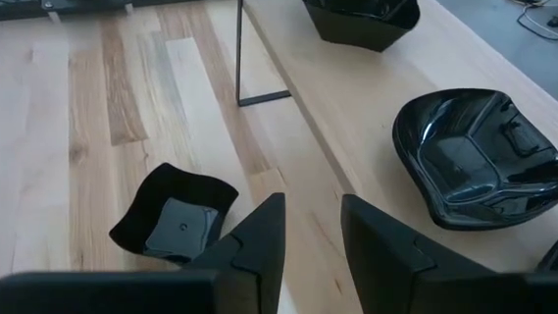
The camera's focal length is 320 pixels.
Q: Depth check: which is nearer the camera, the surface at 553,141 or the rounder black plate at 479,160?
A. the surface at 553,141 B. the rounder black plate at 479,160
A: B.
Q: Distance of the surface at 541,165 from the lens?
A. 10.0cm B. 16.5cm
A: B.
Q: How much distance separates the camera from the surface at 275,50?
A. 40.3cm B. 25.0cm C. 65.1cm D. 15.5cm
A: B.
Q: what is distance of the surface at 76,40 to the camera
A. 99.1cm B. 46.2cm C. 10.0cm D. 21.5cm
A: B.
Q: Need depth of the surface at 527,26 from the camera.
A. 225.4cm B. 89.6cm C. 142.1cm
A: A.
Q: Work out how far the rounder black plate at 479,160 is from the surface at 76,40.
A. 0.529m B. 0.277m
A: A.
